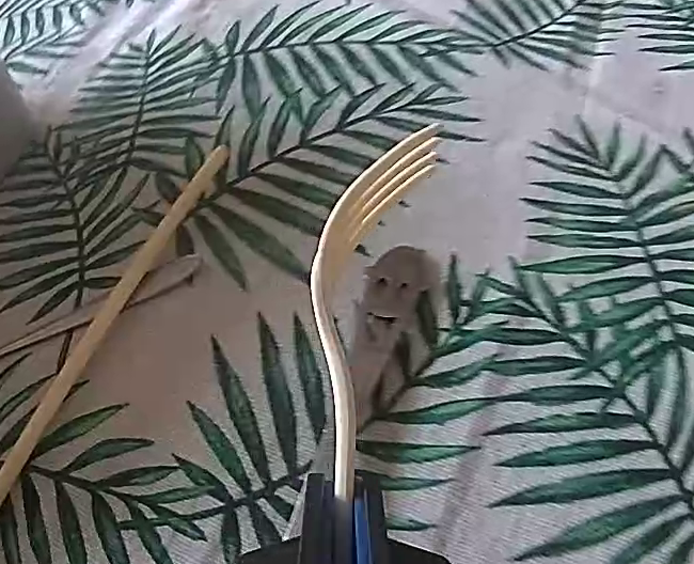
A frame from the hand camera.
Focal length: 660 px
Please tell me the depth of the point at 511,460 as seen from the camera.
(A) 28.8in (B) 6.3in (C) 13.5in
B
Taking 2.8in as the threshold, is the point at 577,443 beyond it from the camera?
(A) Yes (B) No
A
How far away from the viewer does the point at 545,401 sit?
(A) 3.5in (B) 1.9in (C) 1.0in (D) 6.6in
D
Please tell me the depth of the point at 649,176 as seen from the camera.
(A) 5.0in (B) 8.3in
B
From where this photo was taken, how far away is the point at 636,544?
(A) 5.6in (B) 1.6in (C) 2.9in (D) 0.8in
A
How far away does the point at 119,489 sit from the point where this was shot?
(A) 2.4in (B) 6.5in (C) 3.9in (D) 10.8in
B
